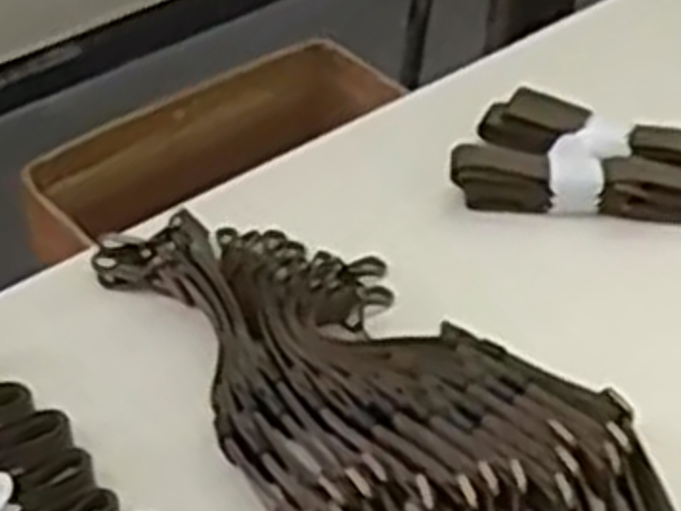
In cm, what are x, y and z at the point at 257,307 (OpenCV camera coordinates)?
(-5.9, 3.7, 90.9)

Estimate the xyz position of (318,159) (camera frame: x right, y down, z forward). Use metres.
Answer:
(-0.020, -0.082, 1.125)

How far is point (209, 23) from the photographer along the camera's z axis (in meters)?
2.925

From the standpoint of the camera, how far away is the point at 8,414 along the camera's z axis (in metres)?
0.820

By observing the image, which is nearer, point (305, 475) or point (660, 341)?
point (305, 475)

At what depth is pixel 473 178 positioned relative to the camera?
1.046 m

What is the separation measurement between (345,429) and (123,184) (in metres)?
0.625

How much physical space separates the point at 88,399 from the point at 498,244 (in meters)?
0.347

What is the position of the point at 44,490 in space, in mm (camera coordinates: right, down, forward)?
(-181, 144, 772)

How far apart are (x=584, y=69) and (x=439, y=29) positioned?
1218 millimetres

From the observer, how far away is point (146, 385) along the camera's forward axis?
88.9cm

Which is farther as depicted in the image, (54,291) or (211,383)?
(54,291)

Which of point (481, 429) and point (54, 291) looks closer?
point (481, 429)

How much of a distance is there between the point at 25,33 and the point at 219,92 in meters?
1.307

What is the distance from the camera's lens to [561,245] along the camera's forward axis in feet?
3.351

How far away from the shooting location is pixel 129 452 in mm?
855

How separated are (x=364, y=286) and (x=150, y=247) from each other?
16.3 centimetres

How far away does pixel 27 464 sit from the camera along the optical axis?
0.786 meters

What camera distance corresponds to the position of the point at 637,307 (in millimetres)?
968

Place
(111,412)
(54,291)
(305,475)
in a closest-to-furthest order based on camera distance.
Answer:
(305,475), (111,412), (54,291)

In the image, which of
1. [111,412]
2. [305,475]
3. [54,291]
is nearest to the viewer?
[305,475]

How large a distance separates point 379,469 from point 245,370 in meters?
0.122

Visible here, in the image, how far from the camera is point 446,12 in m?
2.363
